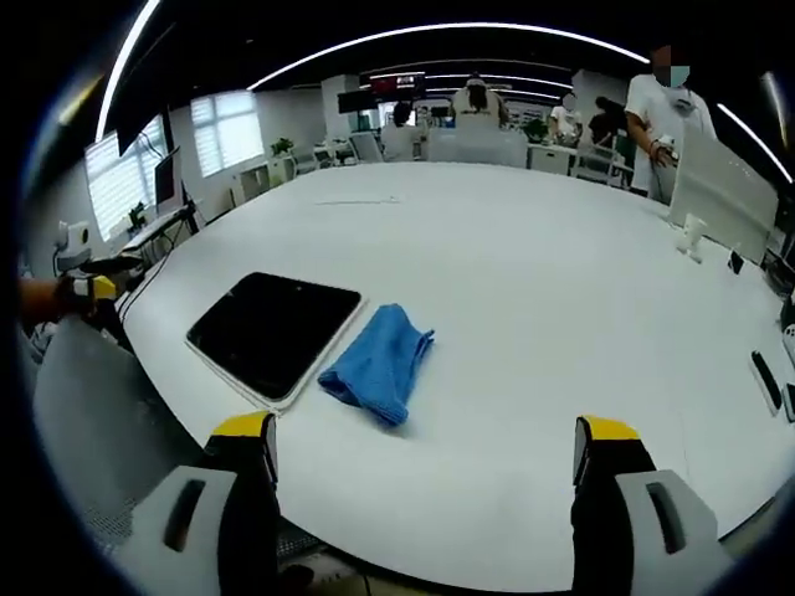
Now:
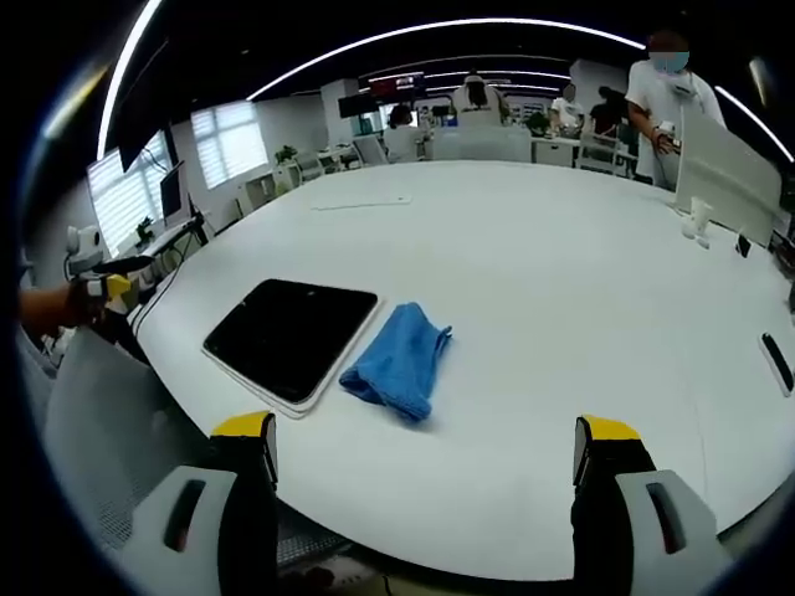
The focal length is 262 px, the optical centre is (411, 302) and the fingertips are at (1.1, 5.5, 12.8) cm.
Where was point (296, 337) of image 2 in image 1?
[278, 332]
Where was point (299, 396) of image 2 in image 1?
[279, 393]
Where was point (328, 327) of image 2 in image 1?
[311, 323]
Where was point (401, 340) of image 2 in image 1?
[381, 342]
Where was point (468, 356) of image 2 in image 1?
[451, 361]
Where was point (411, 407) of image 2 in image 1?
[388, 412]
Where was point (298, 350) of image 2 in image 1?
[280, 346]
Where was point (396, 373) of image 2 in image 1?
[375, 375]
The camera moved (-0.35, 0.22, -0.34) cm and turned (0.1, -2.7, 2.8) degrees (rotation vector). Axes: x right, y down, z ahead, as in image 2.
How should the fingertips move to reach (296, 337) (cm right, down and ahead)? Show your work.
In image 1: (278, 332)
Lens distortion: small
Without the rotation = (278, 332) rotated by (-0.1, 2.7, -2.8) degrees = (295, 338)
Disparity in x = 295 - 296 = -1 px, too small to triangulate
Estimated depth ~ 26.7 cm
Right of the camera ~ -12.7 cm
Down from the camera ~ 3.9 cm
From the fingertips = (right, down, depth) - fingertips = (-12.7, 3.9, 26.7) - (1.1, 5.5, 12.8) = (-13.8, -1.6, 13.9) cm
If I closed now, would that point be between the fingertips? no
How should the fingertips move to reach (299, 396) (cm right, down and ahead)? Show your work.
In image 1: (279, 393)
Lens distortion: too large to triangulate
Estimated depth ~ 20.3 cm
Right of the camera ~ -9.7 cm
Down from the camera ~ 8.3 cm
From the fingertips = (right, down, depth) - fingertips = (-9.7, 8.3, 20.3) - (1.1, 5.5, 12.8) = (-10.8, 2.8, 7.5) cm
If I closed now, would that point be between the fingertips? no
